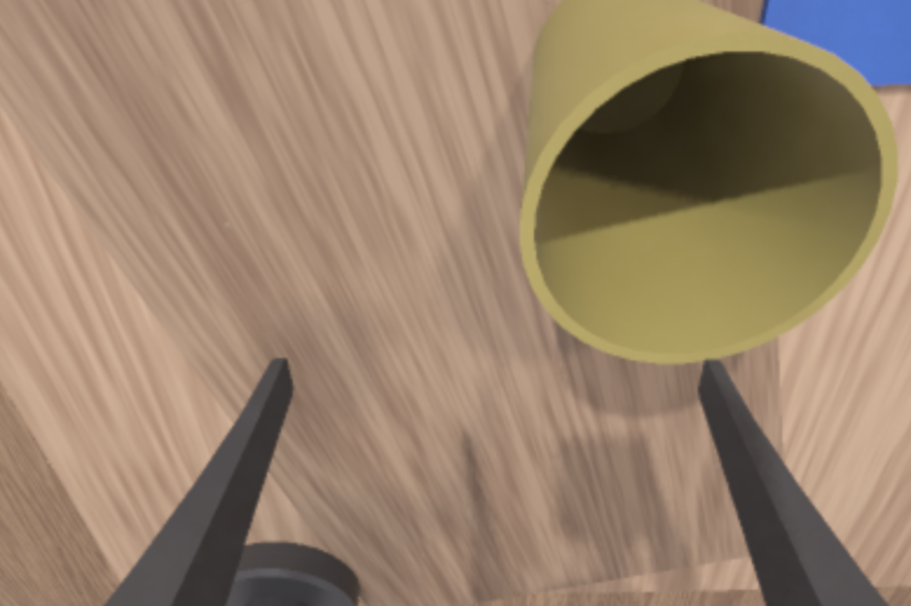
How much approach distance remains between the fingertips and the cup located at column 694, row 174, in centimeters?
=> 9.7 cm
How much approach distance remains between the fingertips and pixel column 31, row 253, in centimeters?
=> 13.6 cm
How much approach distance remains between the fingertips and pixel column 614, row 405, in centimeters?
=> 14.6 cm
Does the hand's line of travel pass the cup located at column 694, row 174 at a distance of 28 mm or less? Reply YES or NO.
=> NO
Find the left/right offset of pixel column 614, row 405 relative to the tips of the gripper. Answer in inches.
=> right 2.4 in
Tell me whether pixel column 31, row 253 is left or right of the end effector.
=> left
